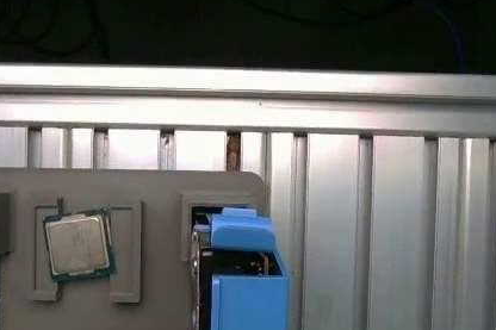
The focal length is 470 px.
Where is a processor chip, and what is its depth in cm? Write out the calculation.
Location: (79, 244)
Opposite edges: (75, 214), (84, 276)
Apparent size = sqrt((84 - 75)**2 + (276 - 214)**2) = 63 px
Actual size ~ 3.6 cm
Distance = focal length * actual size / apparent size = 470 * 3.6 / 63 = 26.9 cm
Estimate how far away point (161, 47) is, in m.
1.072
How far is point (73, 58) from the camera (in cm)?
107.6
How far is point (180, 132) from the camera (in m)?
0.283
